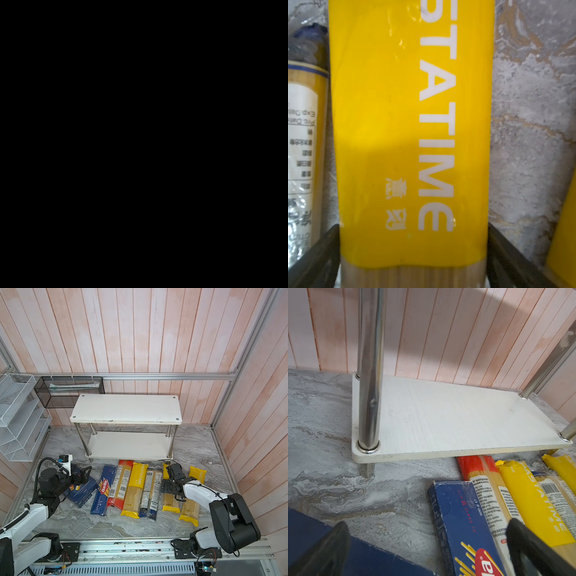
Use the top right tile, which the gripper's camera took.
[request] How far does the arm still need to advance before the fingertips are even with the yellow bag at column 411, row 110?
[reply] 0.6 centimetres
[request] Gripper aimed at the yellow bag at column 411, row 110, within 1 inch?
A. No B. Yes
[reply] A. No
